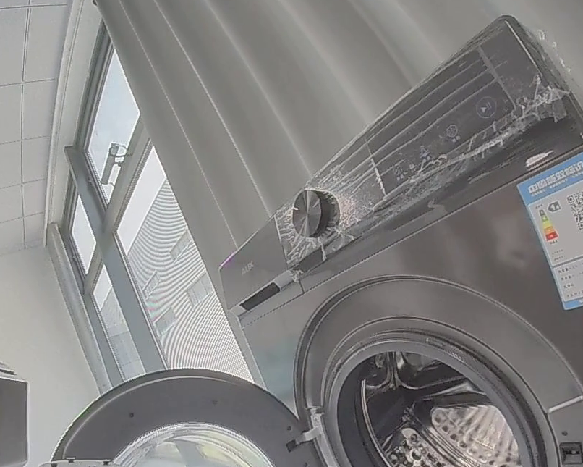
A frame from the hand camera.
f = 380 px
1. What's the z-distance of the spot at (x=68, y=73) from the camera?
2381 mm
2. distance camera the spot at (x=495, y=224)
328 mm
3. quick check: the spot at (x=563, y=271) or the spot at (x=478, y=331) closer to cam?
the spot at (x=563, y=271)
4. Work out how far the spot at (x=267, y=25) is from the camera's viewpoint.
1081 mm
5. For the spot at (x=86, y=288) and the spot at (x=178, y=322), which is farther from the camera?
the spot at (x=86, y=288)
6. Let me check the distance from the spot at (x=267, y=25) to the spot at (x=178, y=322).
1916 mm
